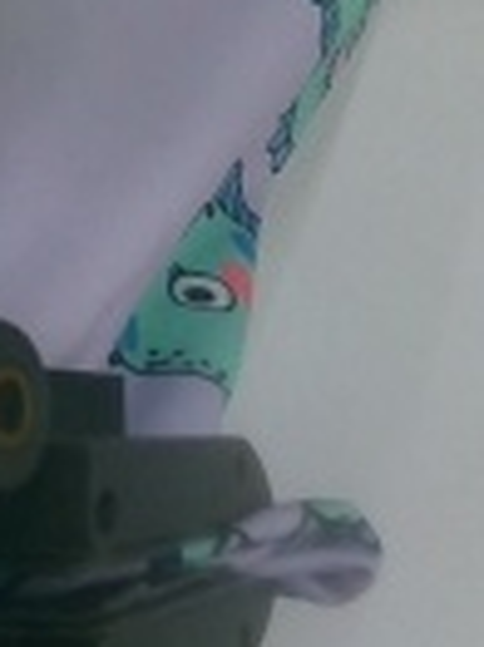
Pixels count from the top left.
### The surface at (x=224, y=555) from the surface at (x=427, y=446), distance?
5.6 in

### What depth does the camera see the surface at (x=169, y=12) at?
5.0 in

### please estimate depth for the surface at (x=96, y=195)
4.6 in

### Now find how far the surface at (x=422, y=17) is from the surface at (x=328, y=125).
2.0 in

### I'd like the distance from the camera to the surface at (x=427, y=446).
9.3 in

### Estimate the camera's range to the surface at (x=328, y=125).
9.3 in

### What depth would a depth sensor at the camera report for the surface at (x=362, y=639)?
8.4 in

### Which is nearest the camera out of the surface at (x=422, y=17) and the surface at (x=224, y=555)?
the surface at (x=224, y=555)

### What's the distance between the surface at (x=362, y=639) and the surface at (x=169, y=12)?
5.3 in

